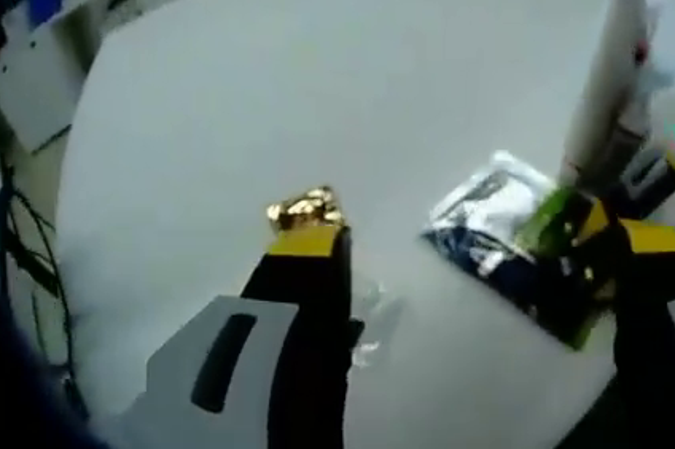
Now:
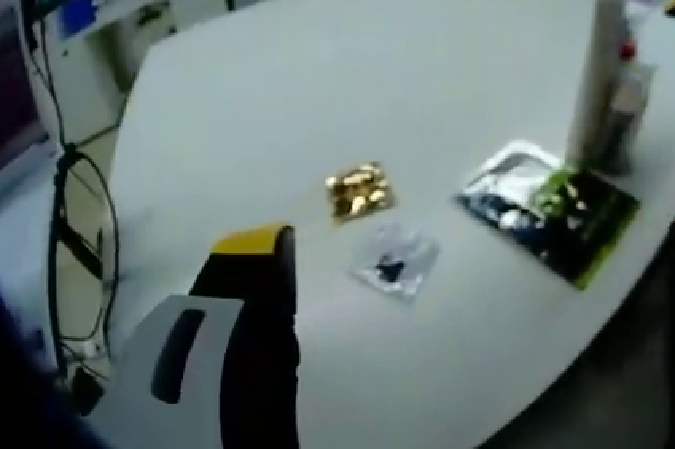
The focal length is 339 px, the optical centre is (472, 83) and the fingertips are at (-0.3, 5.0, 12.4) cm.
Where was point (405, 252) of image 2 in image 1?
[364, 307]
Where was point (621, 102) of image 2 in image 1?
[631, 117]
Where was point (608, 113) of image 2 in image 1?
[615, 130]
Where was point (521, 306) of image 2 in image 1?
[503, 374]
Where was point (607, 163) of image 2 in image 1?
[605, 184]
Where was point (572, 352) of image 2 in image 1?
[564, 427]
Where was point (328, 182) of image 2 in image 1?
[271, 212]
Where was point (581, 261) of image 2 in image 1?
[577, 316]
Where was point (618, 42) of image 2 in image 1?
[627, 43]
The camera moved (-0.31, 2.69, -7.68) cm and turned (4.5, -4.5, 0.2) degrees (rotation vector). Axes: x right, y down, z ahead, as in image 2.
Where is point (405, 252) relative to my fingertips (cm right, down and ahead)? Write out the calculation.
Match in image 1: (364, 307)
Lens distortion: too large to triangulate
Estimated depth ≈ 26.0 cm
Right of the camera ≈ -5.8 cm
Down from the camera ≈ 14.5 cm
Offset = (right, down, depth) − fingertips = (-5.8, 14.5, 26.0) − (-0.3, 5.0, 12.4) = (-5.5, 9.5, 13.6) cm
Is that point where the fingertips would close? no
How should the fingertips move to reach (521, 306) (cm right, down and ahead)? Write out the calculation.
Match in image 1: (503, 374)
Lens distortion: too large to triangulate
Estimated depth ≈ 21.8 cm
Right of the camera ≈ 3.7 cm
Down from the camera ≈ 17.2 cm
Offset = (right, down, depth) − fingertips = (3.7, 17.2, 21.8) − (-0.3, 5.0, 12.4) = (4.0, 12.2, 9.4) cm
Is that point where the fingertips would close? no
